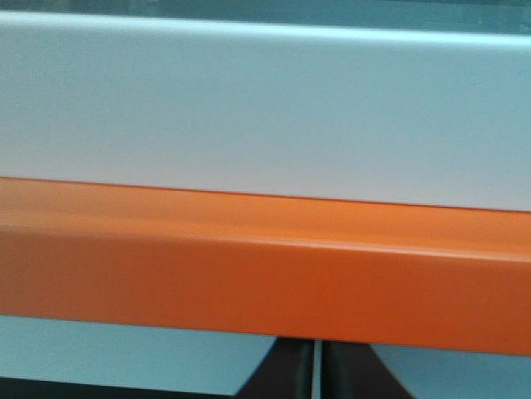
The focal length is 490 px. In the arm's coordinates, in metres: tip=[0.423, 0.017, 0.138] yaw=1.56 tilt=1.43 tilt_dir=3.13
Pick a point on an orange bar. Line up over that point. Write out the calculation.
Orange bar: at (469, 279)
Where the gripper would land: (320, 346)
Error right in the image ≈ 0.027 m
Error up in the image ≈ -0.015 m, ignoring height (the point only appears above the landing spot because of the viewpoint)
Image right, in the arm's axes = (cos(yaw), sin(yaw)) = (cos(1.56), sin(1.56)) = (0.011, 1.000)
Image up, in the arm's axes = (-sin(yaw), cos(yaw)) = (-1.000, 0.011)
Move = error right · image right + error up · image up = 0.027 · (0.011, 1.000) + (-0.015) · (-1.000, 0.011) = (0.015, 0.027) m
Target = tip + move = (0.423, 0.017) + (0.015, 0.027) = (0.438, 0.044) m
Distance to move = √(0.015² + 0.027²) = 0.031 m
Lined up before moving (within 0.02 m)? 0.031 ≥ 0.02, so no
